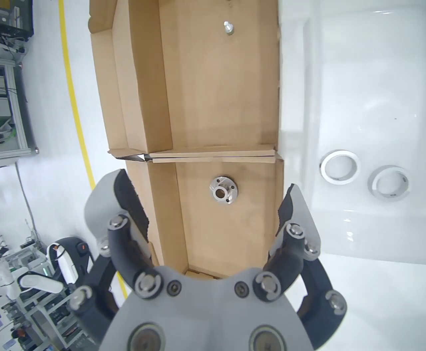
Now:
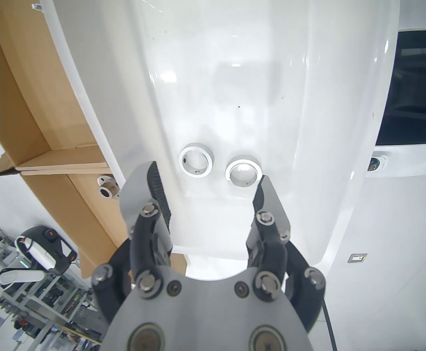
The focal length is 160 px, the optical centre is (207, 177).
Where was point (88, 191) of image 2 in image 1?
[190, 193]
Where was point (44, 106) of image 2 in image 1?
[187, 109]
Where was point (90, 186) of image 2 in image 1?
[196, 188]
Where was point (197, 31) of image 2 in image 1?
[368, 59]
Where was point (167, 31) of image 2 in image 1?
[341, 56]
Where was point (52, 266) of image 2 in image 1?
[73, 281]
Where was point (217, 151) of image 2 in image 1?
[364, 160]
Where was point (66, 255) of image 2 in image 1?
[88, 273]
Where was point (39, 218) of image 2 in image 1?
[77, 229]
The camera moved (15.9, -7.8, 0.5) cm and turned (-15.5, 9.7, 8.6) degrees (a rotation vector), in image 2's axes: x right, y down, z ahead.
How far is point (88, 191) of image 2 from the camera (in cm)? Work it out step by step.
Match in image 1: (190, 193)
Lens distortion: too large to triangulate
Depth ~ 33.0 cm
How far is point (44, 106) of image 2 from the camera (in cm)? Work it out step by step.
Match in image 1: (187, 109)
Lens distortion: too large to triangulate
Depth ~ 24.3 cm
